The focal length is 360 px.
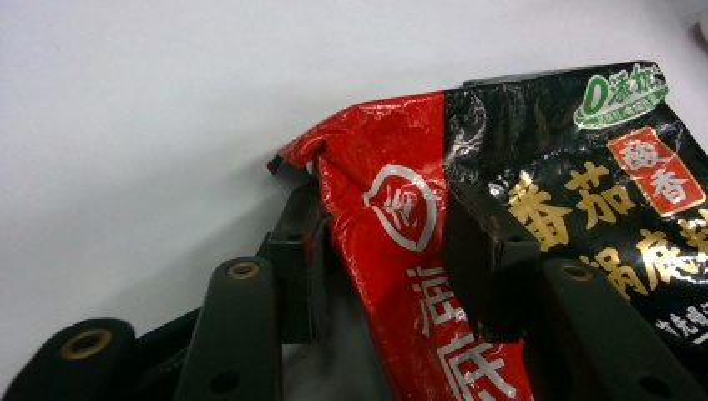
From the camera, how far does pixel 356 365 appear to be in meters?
0.102

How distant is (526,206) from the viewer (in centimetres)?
10.3

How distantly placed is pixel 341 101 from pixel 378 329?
8.4 centimetres

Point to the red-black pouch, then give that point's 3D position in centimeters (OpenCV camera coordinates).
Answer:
(575, 149), at (6.9, -1.6, 11.2)

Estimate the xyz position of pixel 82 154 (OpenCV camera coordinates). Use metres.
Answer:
(-0.080, -0.014, 0.105)

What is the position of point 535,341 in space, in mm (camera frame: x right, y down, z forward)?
(35, 27, 70)

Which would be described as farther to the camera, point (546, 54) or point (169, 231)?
point (546, 54)

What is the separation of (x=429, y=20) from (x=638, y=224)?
0.379ft

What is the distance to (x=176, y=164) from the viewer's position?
0.110 metres

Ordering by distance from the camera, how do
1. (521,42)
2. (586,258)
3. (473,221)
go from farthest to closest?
(521,42), (586,258), (473,221)

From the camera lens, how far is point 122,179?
0.344 ft

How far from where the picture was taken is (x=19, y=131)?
10.4 cm

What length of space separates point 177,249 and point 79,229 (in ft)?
0.086

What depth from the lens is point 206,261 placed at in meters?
0.101

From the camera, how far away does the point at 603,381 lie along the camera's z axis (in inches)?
1.84

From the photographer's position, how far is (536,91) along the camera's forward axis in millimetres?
105
